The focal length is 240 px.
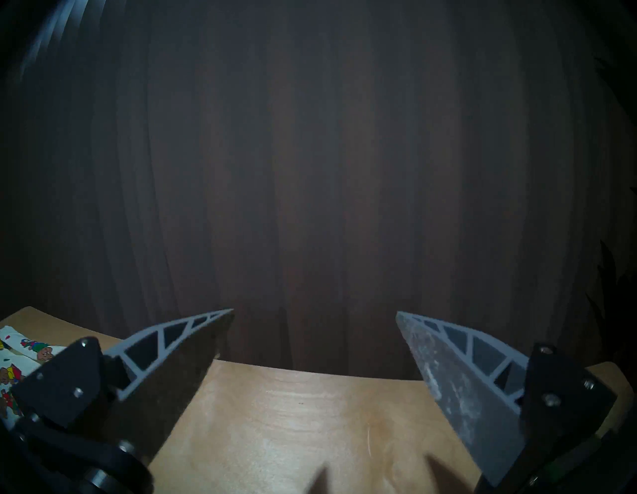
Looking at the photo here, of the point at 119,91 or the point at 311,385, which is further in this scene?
the point at 119,91

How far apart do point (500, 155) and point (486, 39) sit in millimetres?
334

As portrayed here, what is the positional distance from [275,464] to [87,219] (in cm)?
128.7

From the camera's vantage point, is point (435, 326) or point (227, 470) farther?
point (227, 470)

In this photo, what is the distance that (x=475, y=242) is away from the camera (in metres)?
0.67

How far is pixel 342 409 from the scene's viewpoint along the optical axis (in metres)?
0.23

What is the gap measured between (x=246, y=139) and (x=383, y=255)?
0.57m

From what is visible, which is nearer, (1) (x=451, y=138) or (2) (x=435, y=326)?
(2) (x=435, y=326)

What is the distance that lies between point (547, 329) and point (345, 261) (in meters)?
0.75

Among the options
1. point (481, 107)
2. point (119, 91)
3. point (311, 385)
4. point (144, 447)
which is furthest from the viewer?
point (119, 91)

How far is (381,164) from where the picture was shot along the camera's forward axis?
67.7 cm

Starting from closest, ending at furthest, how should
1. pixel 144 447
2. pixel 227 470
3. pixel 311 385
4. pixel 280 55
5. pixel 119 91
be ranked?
pixel 144 447
pixel 227 470
pixel 311 385
pixel 280 55
pixel 119 91

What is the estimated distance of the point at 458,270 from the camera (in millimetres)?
702

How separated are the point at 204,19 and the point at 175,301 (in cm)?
106.1

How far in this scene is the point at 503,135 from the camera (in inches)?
22.76

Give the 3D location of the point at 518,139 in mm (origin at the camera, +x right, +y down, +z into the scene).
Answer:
(562, -292, 571)

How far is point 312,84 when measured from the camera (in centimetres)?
66.8

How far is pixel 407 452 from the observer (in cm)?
18.1

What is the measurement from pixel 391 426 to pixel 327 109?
0.74 m

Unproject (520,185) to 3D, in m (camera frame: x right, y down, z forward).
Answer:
(0.582, -0.171, 0.601)

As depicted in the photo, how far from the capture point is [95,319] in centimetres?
108.9

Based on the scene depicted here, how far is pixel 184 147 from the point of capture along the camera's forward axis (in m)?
0.79

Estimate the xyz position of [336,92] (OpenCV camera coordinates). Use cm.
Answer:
(6.0, -43.8, 65.8)
